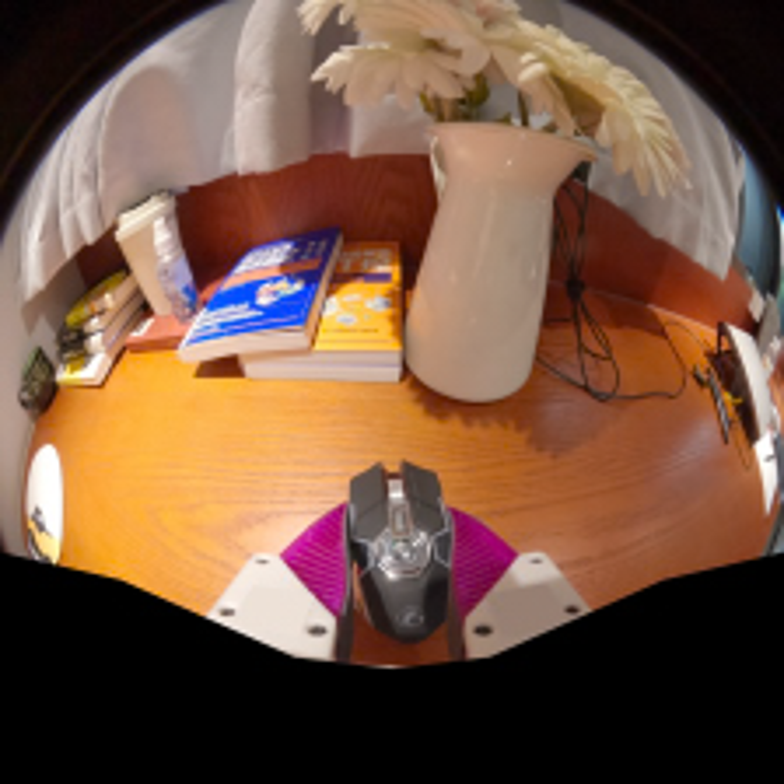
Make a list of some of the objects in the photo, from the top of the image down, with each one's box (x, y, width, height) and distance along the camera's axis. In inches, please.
1. white pitcher vase: [406, 122, 189, 280]; 8.2 in
2. clear plastic bottle: [154, 217, 46, 105]; 9.8 in
3. blue book: [178, 228, 165, 136]; 10.6 in
4. yellow book: [238, 242, 164, 140]; 10.3 in
5. red book: [126, 315, 63, 39]; 11.9 in

